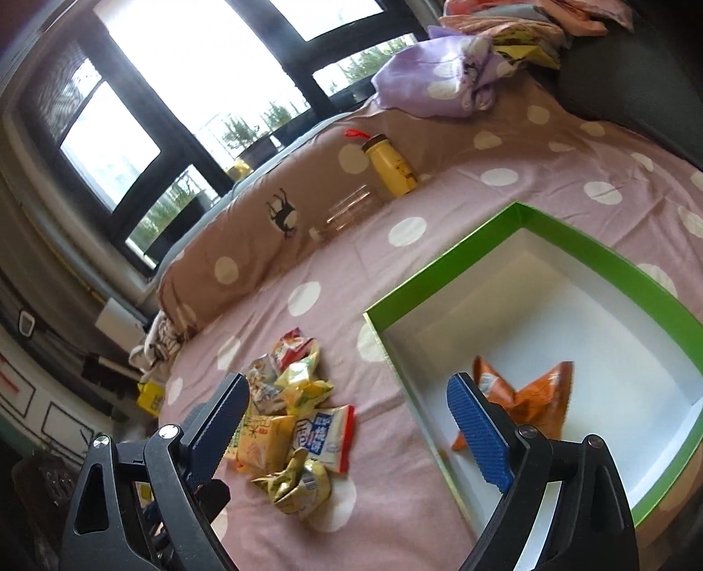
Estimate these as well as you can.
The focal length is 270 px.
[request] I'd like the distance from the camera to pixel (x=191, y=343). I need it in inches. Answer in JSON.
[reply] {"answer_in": 24.4}
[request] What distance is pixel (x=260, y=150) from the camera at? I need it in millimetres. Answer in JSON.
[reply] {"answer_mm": 1112}
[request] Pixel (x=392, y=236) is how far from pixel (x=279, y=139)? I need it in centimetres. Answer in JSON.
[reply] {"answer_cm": 101.6}
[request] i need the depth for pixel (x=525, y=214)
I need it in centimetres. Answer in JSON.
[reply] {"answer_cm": 22.6}
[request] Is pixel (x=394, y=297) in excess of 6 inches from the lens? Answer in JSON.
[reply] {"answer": true}
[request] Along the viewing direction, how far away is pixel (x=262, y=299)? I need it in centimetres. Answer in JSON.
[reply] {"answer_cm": 53.8}
